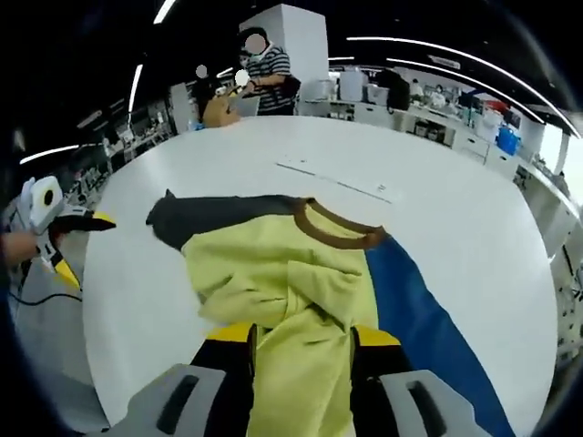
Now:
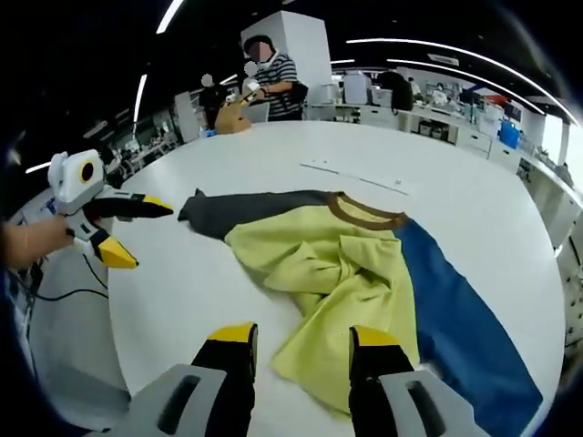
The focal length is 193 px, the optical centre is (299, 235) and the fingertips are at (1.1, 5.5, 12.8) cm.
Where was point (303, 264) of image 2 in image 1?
[241, 296]
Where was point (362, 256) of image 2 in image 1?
[313, 289]
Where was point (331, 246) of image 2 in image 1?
[281, 271]
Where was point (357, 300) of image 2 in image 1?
[301, 344]
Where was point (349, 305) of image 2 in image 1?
[290, 348]
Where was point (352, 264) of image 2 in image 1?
[302, 297]
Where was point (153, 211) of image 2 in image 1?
[102, 225]
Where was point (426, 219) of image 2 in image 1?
[409, 234]
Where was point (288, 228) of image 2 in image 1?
[242, 243]
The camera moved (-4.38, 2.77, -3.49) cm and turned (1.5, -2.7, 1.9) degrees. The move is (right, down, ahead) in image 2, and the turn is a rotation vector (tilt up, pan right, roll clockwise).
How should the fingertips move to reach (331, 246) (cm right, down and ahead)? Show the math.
Same point in image 1: (281, 271)
Lens distortion: small
Without the rotation = (281, 271) rotated by (-1.5, 2.7, -1.9) degrees = (291, 277)
Parallax in x = 291 - 331 = -40 px
Pixels from centre = 291 - 299 = -8 px
Depth = (focal length * move right - pixels from centre * move ahead) / parallax = (193 * (-4.38) - (-8) * (-3.49)) / (-40) = (-845.34 - 27.92) / (-40) = -873.26 / (-40) = 21.8 cm
Right of the camera = (x - centre x) * depth / focal length = (331 - 299) * 21.8 / 193 = 3.6 cm
Down from the camera = (y - centre y) * depth / focal length = (246 - 235) * 21.8 / 193 = 1.2 cm
Offset = (right, down, depth) - fingertips = (3.6, 1.2, 21.8) - (1.1, 5.5, 12.8) = (2.5, -4.3, 9.0) cm
Between the fingers? no
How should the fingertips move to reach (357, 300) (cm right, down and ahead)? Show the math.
Same point in image 1: (301, 344)
Lens distortion: too large to triangulate
Estimated depth ~ 16.6 cm
Right of the camera ~ 5.4 cm
Down from the camera ~ 6.0 cm
Offset = (right, down, depth) - fingertips = (5.4, 6.0, 16.6) - (1.1, 5.5, 12.8) = (4.3, 0.5, 3.8) cm
Between the fingers? no
